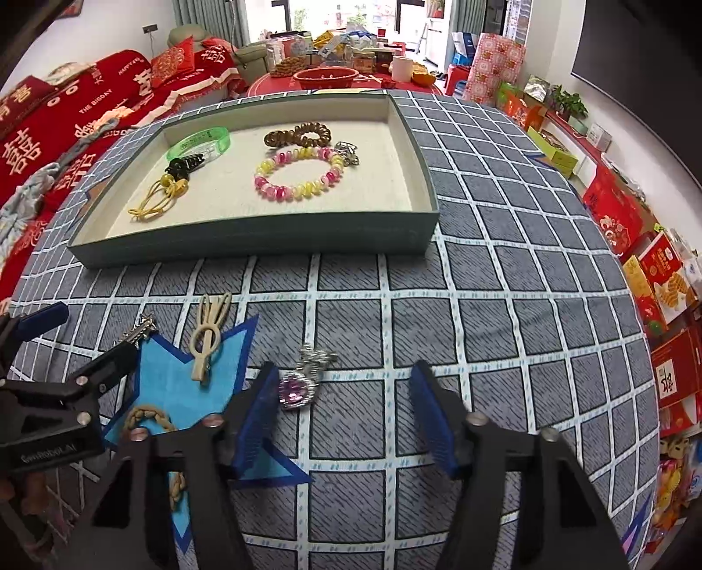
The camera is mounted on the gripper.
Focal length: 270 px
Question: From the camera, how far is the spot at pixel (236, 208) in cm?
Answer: 18.3 centimeters.

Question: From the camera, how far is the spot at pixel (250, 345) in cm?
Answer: 13.4 centimeters.

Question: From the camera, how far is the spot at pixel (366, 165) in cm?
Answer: 20.9 centimeters.

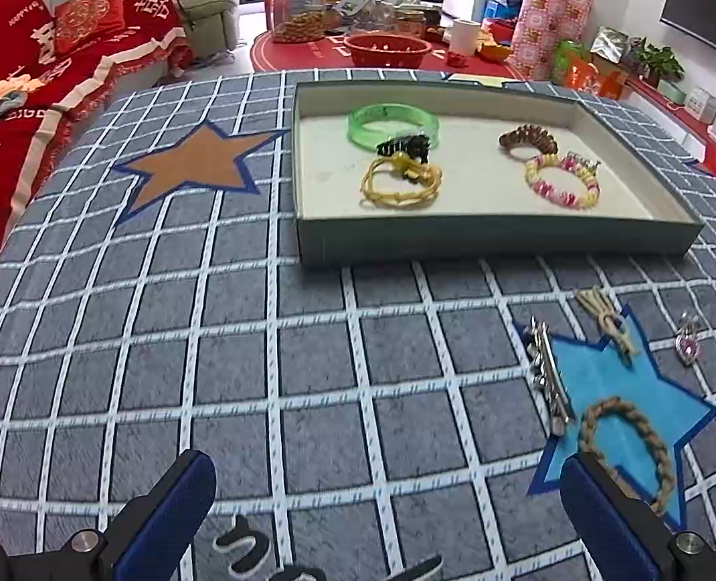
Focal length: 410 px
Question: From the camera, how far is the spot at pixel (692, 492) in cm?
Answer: 13.3 centimeters.

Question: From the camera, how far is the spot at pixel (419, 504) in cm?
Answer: 14.0 centimeters.

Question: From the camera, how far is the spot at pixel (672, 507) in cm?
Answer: 13.0 centimeters.

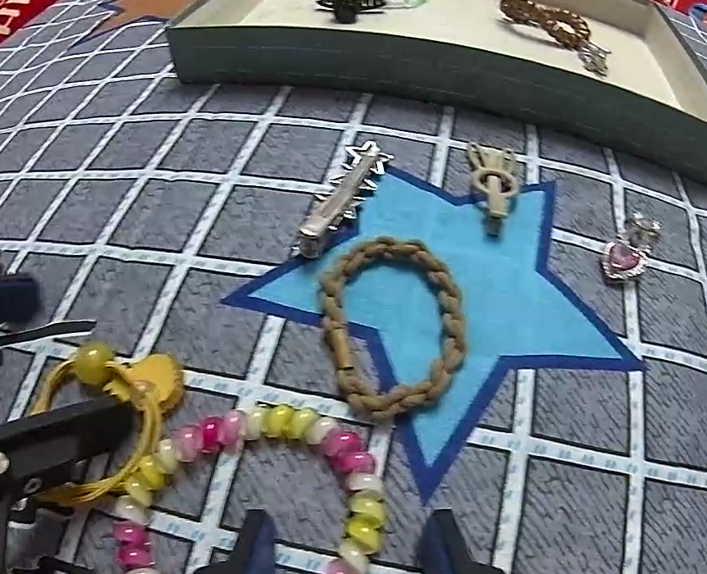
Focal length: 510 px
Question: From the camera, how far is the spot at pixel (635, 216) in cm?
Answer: 17.8 centimeters.

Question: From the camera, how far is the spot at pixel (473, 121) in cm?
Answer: 22.4 centimeters.

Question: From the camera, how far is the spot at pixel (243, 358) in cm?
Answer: 14.9 centimeters.

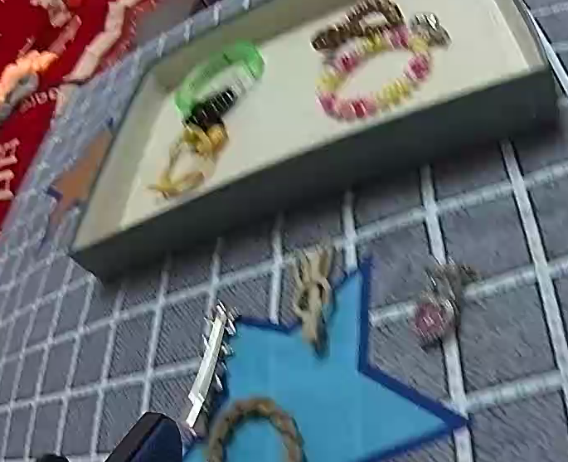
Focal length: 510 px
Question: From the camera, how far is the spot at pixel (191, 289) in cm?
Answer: 27.4 centimeters.

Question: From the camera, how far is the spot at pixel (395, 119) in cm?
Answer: 21.3 centimeters.

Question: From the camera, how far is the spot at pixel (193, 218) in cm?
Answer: 27.3 centimeters.

